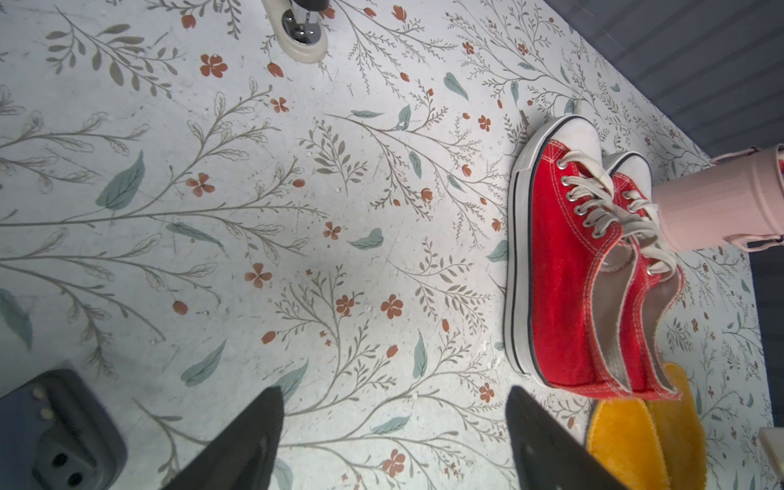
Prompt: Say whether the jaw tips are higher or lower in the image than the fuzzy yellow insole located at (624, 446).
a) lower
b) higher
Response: b)

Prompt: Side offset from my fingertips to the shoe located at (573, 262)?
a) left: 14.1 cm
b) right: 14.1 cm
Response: b)

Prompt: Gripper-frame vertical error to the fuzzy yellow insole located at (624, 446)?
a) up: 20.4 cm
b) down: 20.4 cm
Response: b)

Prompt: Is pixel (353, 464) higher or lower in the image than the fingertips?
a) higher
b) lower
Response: b)

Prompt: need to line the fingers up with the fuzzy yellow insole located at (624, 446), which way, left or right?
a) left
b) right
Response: b)

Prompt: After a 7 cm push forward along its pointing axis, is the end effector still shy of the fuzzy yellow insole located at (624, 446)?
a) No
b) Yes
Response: b)

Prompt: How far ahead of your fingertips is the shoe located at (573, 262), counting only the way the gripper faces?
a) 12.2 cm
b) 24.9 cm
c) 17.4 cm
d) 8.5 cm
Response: a)

